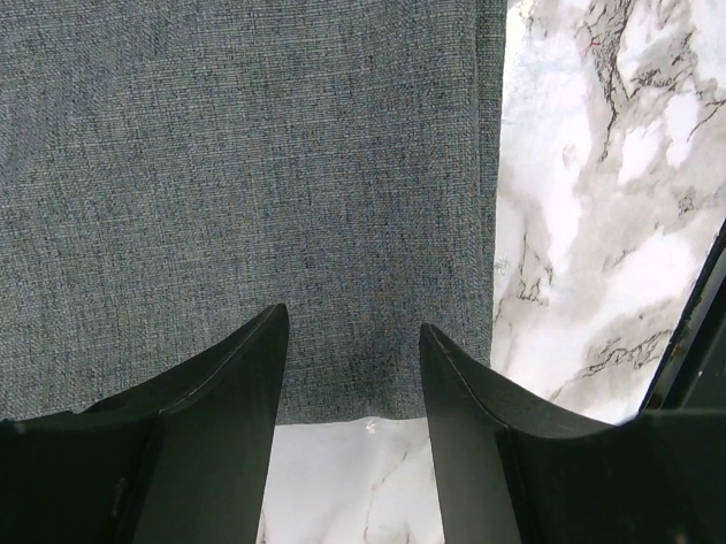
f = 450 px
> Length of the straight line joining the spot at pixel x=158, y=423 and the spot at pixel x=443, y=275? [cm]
approx 11.0 cm
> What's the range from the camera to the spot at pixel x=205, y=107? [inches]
Somewhere near 6.2 in.
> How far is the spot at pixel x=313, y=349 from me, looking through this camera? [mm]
Estimated at 173 mm.
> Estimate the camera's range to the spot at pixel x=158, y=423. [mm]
About 69 mm.
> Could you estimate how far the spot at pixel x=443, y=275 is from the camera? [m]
The depth is 0.159 m.
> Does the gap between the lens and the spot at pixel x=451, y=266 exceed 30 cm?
no
